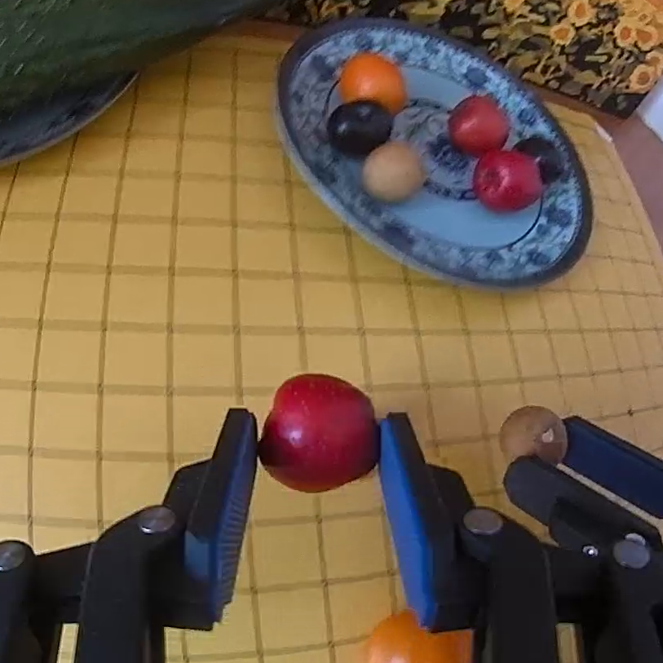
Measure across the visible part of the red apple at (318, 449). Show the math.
Real span ≈ 2.9 cm
Endpoints: (307, 493), (337, 378)
Apparent span = √((337 - 307)² + (493 - 378)²) = 119 px
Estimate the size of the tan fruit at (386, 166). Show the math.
Real span ≈ 2.5 cm
Endpoints: (372, 152), (414, 194)
Apparent span = √((414 - 372)² + (194 - 152)²) = 59 px
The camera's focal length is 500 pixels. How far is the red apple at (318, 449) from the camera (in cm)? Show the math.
Distance from the camera = focal length × real span / apparent span = 500 × 2.9 / 119 = 12.2 cm
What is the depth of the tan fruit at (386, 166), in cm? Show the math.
Distance from the camera = focal length × real span / apparent span = 500 × 2.5 / 59 = 21.2 cm
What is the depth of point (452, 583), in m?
0.07
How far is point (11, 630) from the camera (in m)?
0.05
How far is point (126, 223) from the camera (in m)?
0.18
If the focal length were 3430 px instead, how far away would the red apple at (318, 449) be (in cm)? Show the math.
Distance from the camera = focal length × real span / apparent span = 3430 × 2.9 / 119 = 83.6 cm
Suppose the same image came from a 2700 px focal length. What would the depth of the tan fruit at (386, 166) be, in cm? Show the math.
Distance from the camera = focal length × real span / apparent span = 2700 × 2.5 / 59 = 114.4 cm
